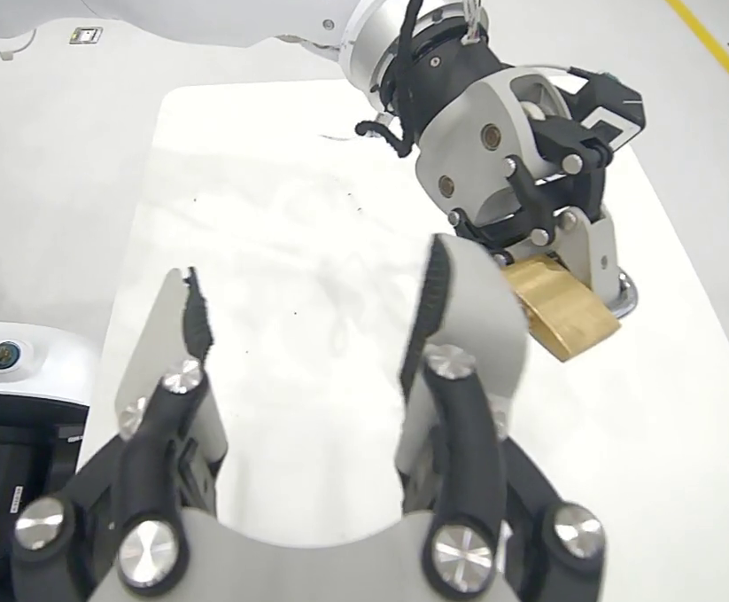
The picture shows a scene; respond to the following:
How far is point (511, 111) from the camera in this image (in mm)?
182

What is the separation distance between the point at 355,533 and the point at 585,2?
284.6 centimetres

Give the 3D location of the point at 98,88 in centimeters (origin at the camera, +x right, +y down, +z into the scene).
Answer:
(-119.8, -97.6, 168.0)

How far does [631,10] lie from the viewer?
2237 millimetres

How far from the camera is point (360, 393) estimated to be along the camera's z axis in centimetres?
38.2

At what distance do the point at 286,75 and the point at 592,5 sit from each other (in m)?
1.686

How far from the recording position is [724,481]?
0.381 metres

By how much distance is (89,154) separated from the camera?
4.902ft

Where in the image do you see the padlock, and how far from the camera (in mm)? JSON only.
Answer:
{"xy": [566, 321], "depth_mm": 182}

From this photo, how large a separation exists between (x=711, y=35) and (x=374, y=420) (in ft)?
9.533

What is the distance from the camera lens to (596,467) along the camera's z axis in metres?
0.376

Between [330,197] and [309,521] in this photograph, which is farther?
[330,197]

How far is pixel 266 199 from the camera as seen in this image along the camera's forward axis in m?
0.470

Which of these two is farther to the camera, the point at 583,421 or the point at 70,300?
the point at 70,300

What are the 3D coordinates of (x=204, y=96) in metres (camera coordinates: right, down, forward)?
(-0.217, -0.285, 0.541)

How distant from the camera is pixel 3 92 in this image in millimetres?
1623

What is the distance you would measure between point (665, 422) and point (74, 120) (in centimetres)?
209.5

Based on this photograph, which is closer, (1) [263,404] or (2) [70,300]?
(1) [263,404]
